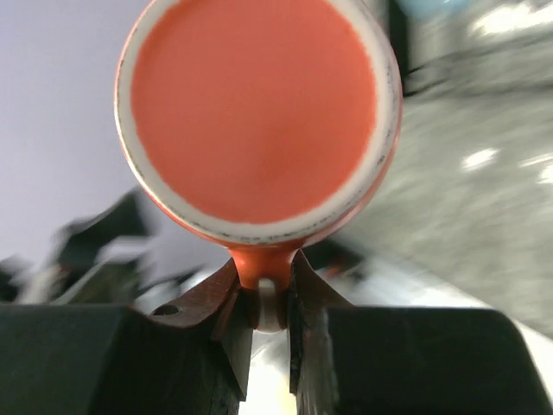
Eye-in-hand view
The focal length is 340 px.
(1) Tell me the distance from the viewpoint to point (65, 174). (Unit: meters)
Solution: 0.647 m
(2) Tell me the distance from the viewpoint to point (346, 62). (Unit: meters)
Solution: 0.063 m
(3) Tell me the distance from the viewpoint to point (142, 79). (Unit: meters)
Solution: 0.064 m
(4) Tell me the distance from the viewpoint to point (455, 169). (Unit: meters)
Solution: 0.352 m
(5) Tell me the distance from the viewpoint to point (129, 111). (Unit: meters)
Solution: 0.064 m
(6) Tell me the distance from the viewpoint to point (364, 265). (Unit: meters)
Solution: 0.538 m
